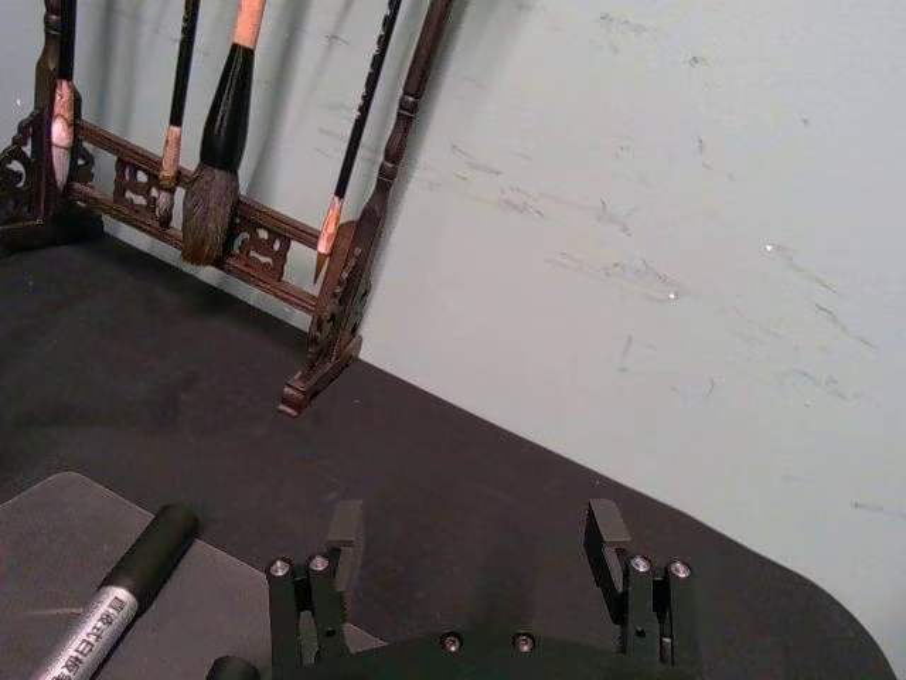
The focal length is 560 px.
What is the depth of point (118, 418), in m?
0.310
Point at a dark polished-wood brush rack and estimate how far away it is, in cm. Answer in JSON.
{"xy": [38, 216], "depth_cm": 41.5}
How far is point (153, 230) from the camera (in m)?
0.397
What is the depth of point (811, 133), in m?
0.312
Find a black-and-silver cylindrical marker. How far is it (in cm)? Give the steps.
Pixel: (143, 570)
Edges: (100, 585), (138, 615)
Size in pixels = sqrt((138 - 100)^2 + (615 - 585)^2) = 48 px
True size ≈ 1.8 cm
Distance = focal length * true size / size in pixels = 560 * 1.8 / 48 = 21.0 cm
